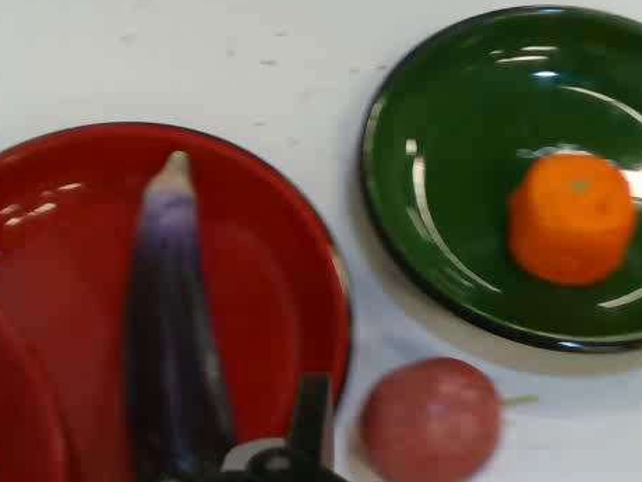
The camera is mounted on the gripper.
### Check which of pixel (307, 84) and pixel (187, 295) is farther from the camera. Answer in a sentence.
Given pixel (307, 84) and pixel (187, 295), the farther one from the lens is pixel (307, 84).

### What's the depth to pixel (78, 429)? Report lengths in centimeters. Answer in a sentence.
Pixel (78, 429) is at a depth of 41.7 centimeters.

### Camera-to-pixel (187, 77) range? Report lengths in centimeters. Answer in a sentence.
From where the picture was taken, pixel (187, 77) is about 52.8 centimeters away.

